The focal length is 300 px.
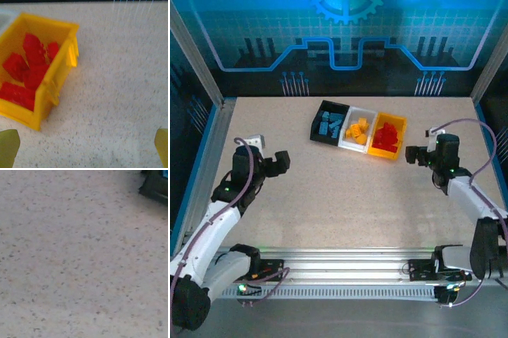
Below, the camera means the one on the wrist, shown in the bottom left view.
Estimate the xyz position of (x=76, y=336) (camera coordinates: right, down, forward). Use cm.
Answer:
(-0.7, 7.5, 28.6)

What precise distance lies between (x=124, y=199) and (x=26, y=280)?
15.4cm

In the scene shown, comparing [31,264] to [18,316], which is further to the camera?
[31,264]

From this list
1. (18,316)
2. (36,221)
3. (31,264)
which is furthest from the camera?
(36,221)

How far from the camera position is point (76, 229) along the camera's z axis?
13.03 inches

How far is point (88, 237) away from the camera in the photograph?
1.084 feet

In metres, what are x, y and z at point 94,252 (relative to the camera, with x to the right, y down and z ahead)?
(0.011, -0.003, 0.325)

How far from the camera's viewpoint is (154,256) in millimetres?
341

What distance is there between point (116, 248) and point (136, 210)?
5.9 centimetres

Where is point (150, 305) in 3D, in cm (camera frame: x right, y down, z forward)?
(6.7, 5.2, 31.6)

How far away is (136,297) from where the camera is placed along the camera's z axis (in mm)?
317

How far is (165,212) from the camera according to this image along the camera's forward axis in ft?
1.214

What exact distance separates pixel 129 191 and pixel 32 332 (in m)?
0.201

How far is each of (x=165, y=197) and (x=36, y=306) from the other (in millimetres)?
182

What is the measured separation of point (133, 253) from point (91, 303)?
0.075 m

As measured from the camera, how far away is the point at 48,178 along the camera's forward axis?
34.9 centimetres

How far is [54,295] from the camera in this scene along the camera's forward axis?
0.297 meters

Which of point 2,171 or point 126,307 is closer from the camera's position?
point 126,307

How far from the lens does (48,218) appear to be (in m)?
0.328

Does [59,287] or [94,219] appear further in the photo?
[94,219]

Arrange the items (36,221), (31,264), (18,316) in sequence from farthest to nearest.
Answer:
(36,221) > (31,264) > (18,316)

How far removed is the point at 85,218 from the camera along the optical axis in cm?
33.9
